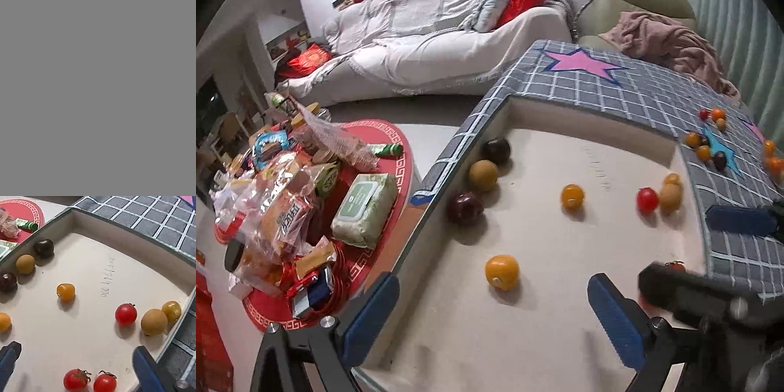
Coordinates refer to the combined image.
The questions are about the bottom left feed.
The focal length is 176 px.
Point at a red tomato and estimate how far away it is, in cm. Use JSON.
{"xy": [125, 313], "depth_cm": 16.3}
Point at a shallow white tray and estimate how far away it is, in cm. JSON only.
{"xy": [134, 278], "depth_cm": 19.9}
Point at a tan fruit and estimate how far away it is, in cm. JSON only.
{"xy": [154, 321], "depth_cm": 15.1}
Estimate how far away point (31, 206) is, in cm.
69.9
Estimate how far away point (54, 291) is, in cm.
21.0
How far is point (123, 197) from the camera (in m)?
0.294
